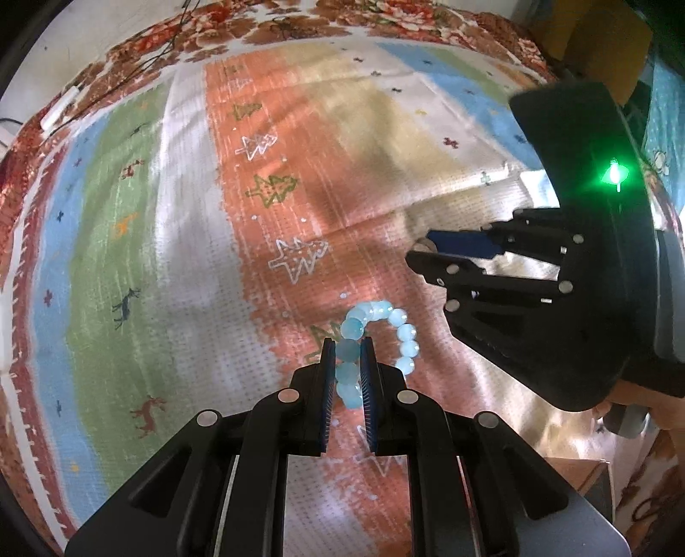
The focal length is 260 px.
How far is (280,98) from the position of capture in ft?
0.803

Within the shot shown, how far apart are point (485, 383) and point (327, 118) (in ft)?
0.915

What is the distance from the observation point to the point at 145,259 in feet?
0.526

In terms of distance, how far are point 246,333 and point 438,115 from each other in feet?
1.008

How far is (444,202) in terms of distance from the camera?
0.672 feet

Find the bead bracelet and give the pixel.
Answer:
[377, 338]

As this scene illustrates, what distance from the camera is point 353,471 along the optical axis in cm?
12.9

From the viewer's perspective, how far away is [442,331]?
0.168 metres

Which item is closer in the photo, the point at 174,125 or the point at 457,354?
the point at 457,354

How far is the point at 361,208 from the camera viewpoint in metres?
0.196

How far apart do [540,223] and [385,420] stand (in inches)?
5.67

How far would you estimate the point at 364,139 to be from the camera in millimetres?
225

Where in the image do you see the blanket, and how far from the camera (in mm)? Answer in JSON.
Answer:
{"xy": [180, 266], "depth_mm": 163}

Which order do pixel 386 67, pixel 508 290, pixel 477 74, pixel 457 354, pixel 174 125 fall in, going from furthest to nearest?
pixel 477 74 > pixel 386 67 > pixel 174 125 > pixel 457 354 > pixel 508 290

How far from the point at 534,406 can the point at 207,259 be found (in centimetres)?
27.0

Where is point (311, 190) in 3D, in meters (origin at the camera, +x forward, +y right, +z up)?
(0.199, -0.029, 0.074)

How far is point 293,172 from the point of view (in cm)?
20.5

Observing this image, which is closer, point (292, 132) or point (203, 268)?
point (203, 268)

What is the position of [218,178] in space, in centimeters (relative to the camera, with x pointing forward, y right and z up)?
(19.7, -11.2, 9.1)
